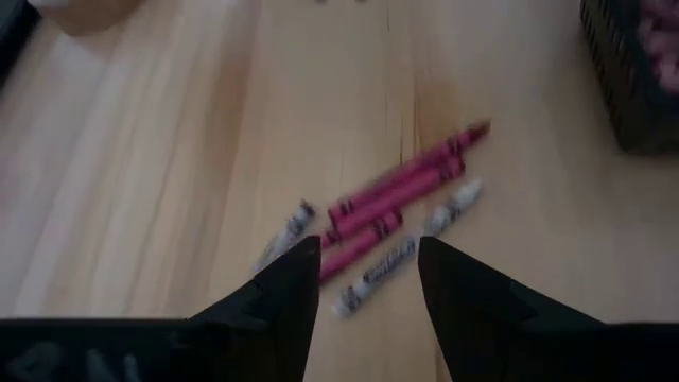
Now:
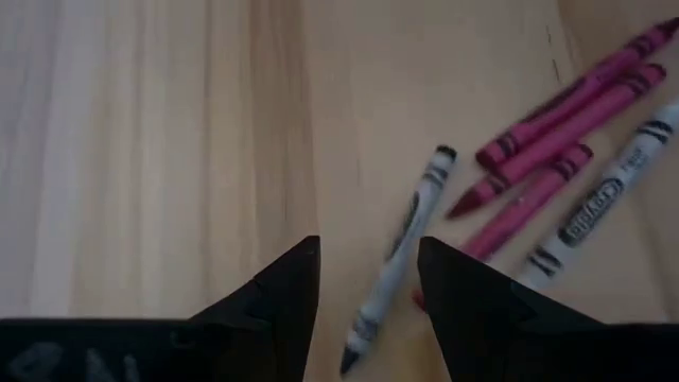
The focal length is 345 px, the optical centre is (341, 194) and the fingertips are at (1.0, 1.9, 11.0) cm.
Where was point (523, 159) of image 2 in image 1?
[352, 219]
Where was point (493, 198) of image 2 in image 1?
[329, 246]
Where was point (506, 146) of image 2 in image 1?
[344, 208]
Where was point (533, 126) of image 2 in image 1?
[364, 194]
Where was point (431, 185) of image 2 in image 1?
[287, 230]
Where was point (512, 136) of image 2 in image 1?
[349, 200]
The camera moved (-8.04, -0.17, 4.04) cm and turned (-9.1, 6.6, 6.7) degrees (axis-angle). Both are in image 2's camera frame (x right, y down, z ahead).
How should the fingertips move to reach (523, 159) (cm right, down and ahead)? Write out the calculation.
In image 1: (352, 219)
Lens distortion: small
With the camera's turn undone = (352, 219) rotated by (9.1, -6.6, -6.7) degrees = (312, 165)
Shift in x = 312 - 523 = -211 px
Pixels from centre = 312 - 341 = -29 px
Depth = (focal length * move right - pixels from centre * move ahead) / shift = (345 * (-8.04) - (-29) * 4.04) / (-211) = (-2773.8 - (-117.16)) / (-211) = -2656.64 / (-211) = 12.6 cm
Right of the camera = (x - centre x) * depth / focal length = (523 - 341) * 12.6 / 345 = 6.6 cm
Down from the camera = (y - centre y) * depth / focal length = (159 - 194) * 12.6 / 345 = -1.3 cm
Offset = (right, down, depth) - fingertips = (6.6, -1.3, 12.6) - (1.0, 1.9, 11.0) = (5.6, -3.2, 1.6) cm
Between the fingers? no
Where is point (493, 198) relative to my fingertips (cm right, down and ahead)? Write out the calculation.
In image 1: (329, 246)
Lens distortion: small
With the camera's turn undone = (329, 246) rotated by (9.1, -6.6, -6.7) degrees = (292, 194)
Shift in x = 292 - 493 = -201 px
Pixels from centre = 292 - 341 = -49 px
Depth = (focal length * move right - pixels from centre * move ahead) / shift = (345 * (-8.04) - (-49) * 4.04) / (-201) = (-2773.8 - (-197.96)) / (-201) = -2575.84 / (-201) = 12.8 cm
Right of the camera = (x - centre x) * depth / focal length = (493 - 341) * 12.8 / 345 = 5.6 cm
Down from the camera = (y - centre y) * depth / focal length = (198 - 194) * 12.8 / 345 = 0.1 cm
Offset = (right, down, depth) - fingertips = (5.6, 0.1, 12.8) - (1.0, 1.9, 11.0) = (4.6, -1.8, 1.8) cm
Between the fingers? no
